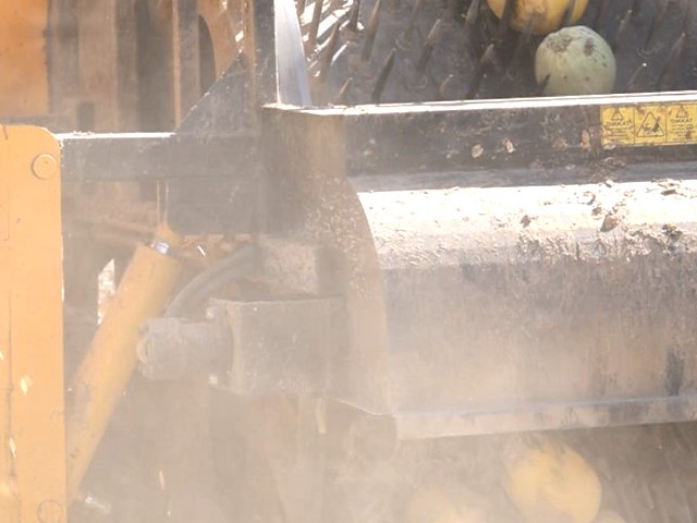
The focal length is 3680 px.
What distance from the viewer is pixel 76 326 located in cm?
960

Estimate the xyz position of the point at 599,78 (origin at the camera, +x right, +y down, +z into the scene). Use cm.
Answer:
(55, -40, 808)

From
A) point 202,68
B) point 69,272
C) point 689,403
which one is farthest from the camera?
point 69,272

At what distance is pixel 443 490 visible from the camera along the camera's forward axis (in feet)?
22.8

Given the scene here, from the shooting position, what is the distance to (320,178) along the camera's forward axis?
259 inches

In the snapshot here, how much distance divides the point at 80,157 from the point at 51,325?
380 millimetres

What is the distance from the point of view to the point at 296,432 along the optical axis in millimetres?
7071

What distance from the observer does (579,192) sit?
6408 mm

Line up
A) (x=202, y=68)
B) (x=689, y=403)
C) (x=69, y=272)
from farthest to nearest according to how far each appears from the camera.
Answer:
1. (x=69, y=272)
2. (x=202, y=68)
3. (x=689, y=403)

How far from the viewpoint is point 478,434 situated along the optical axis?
246 inches

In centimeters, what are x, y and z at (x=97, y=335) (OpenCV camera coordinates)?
(-49, 14, 719)

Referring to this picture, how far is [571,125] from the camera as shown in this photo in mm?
6574

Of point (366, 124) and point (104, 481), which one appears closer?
point (366, 124)

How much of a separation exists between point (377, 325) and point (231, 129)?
1.03 metres

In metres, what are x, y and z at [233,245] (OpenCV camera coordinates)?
(-0.23, -0.03, 7.45)

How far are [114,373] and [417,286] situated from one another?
1198 millimetres

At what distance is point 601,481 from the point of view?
24.5ft

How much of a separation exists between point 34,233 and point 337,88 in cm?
199

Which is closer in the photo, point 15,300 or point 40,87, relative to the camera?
point 15,300

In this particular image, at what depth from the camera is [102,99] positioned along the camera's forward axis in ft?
30.0

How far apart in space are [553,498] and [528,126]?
83 centimetres

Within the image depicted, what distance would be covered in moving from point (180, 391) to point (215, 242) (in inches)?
46.0

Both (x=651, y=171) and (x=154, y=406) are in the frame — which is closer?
(x=651, y=171)
